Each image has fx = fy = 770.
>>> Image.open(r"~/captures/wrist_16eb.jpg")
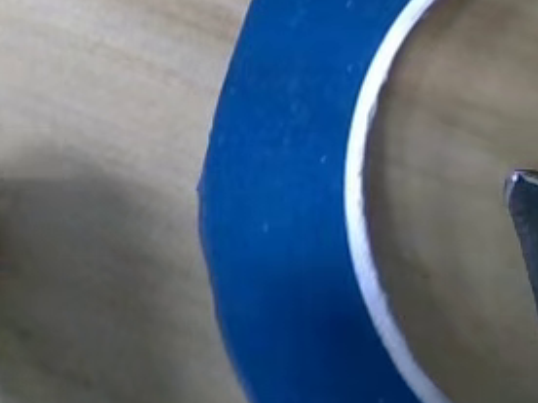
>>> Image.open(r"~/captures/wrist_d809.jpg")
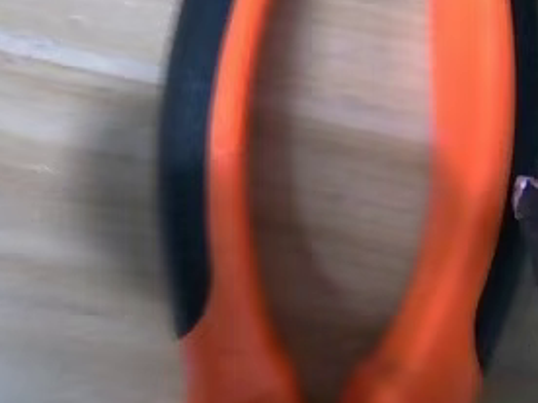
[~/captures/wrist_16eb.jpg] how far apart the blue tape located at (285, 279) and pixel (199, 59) Roughly 3.3cm in a straight line.
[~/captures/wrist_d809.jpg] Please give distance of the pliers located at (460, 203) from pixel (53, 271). roughly 6.2cm
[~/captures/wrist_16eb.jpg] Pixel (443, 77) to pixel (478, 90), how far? They're about 0.5cm apart.
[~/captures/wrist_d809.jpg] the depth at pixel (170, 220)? Roughly 11.4cm.
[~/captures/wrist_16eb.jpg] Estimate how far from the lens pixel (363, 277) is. It's about 9.9cm away.
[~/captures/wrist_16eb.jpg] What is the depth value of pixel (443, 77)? It's 11.1cm away.
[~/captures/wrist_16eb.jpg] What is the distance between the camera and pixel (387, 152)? 10.7cm or so.
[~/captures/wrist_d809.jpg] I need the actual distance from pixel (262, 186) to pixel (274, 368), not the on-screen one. Estimated: 2.9cm.
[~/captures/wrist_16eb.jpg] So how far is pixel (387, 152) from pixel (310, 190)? It's about 1.4cm.
